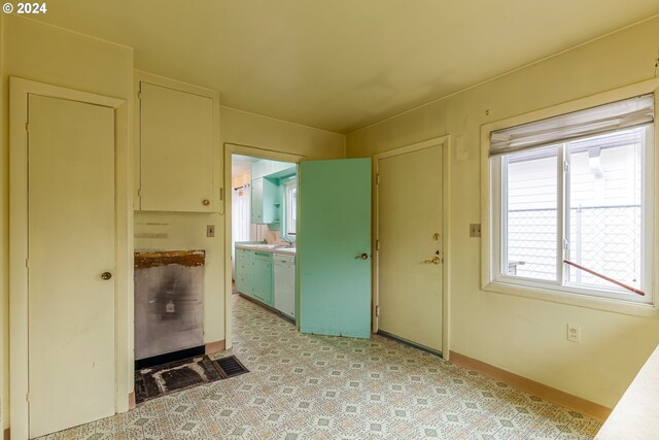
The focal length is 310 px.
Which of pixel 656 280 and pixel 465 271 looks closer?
pixel 656 280

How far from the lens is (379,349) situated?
3.06m

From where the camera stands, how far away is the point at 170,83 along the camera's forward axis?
251cm

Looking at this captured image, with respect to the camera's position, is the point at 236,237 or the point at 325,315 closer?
the point at 325,315

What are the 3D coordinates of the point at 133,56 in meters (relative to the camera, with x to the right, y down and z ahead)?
(-1.36, -1.14, 2.13)

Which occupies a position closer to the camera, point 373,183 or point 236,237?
point 373,183

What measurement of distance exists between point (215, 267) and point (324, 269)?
1183 millimetres

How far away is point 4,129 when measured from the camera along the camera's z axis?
5.56ft

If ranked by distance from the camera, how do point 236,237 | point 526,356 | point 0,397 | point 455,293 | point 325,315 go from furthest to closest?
point 236,237
point 325,315
point 455,293
point 526,356
point 0,397

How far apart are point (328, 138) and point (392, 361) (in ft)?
8.70

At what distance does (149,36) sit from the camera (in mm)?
1952

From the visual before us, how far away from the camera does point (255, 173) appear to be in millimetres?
5688

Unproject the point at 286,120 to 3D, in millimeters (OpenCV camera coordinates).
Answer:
(-487, -1137, 3488)

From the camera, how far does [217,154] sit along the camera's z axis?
2.86 meters

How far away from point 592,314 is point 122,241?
10.2 ft

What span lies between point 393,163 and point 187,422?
2.85 meters

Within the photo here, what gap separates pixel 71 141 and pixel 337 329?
2.85 meters

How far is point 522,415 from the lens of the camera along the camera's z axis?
199 cm

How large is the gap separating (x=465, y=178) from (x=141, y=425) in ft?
9.76

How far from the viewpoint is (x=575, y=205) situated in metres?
2.17

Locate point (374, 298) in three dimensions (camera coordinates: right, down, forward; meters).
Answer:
(0.52, 0.91, 3.56)

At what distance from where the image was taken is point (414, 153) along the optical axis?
3121 millimetres

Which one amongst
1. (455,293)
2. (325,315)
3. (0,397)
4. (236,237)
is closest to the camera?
(0,397)
